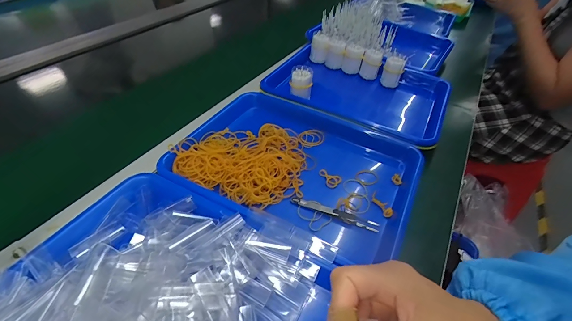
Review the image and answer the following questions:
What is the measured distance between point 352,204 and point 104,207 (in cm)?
31.1

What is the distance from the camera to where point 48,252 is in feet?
1.007

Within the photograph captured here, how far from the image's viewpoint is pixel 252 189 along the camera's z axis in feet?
1.317

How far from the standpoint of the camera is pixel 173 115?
3.213ft

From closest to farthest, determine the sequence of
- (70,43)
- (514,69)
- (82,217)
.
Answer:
(82,217) < (514,69) < (70,43)

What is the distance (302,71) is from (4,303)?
18.35 inches

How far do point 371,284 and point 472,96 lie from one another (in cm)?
64.4

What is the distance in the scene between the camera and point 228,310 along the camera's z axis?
0.935 ft

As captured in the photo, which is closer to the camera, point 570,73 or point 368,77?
point 368,77

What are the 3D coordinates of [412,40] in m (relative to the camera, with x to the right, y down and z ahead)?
(0.388, -0.368, 0.924)

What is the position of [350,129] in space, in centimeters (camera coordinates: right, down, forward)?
(10.7, -5.2, 50.3)

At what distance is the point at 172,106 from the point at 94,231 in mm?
686

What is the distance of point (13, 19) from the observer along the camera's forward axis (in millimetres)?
1846

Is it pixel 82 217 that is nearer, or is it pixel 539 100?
pixel 82 217

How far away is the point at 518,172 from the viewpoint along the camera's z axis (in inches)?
37.99

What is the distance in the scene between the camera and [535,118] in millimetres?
834

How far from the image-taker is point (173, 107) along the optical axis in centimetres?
96.3

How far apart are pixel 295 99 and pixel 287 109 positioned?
22 mm

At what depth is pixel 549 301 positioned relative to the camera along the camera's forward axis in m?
0.213

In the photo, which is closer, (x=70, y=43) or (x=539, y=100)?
(x=539, y=100)

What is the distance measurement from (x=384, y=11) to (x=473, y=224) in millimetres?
695

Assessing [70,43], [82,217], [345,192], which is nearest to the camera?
[82,217]

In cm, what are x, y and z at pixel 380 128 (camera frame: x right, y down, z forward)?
(15.4, -5.2, 49.3)
